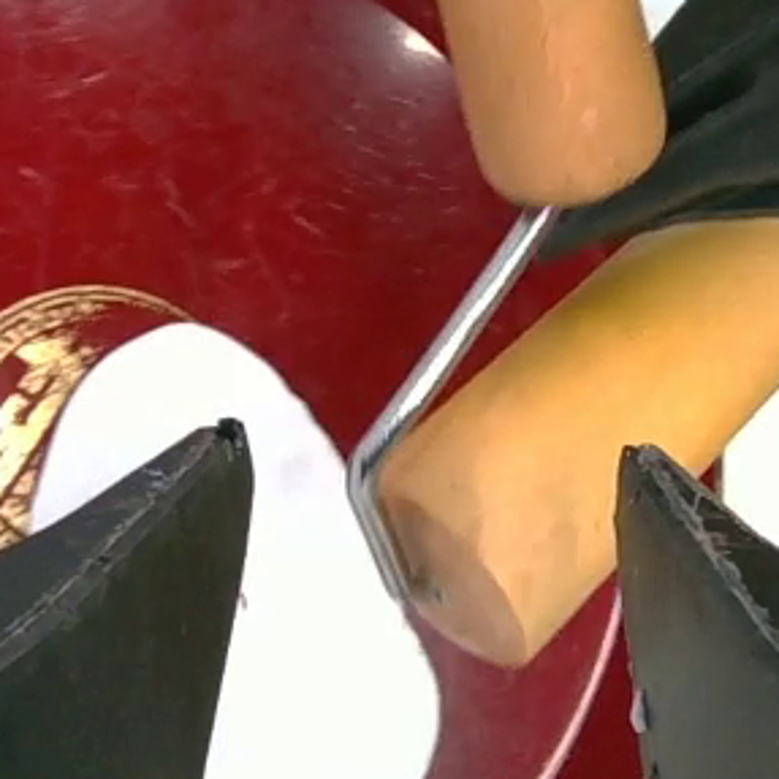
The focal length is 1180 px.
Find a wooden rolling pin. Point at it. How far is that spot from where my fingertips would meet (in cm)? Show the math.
Where the fingertips would meet: at (425, 463), depth ≈ 14.9 cm
Wooden rolling pin: at (677, 340), depth ≈ 20.3 cm
Forward = object depth - fingertip depth = 20.3 - 14.9 = 5.4 cm
Right of the fingertips ≈ 4.2 cm
Down from the fingertips ≈ -1.5 cm
Straight-line distance = √(forward² + right² + down²) = √(5.4² + 4.2² + (-1.5)²) = 7.0 cm
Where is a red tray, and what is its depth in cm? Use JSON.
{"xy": [115, 96], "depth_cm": 28.5}
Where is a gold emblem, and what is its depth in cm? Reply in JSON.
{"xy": [20, 362], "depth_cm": 26.7}
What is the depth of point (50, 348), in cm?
27.0
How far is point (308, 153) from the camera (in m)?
0.300
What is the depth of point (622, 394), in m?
0.196
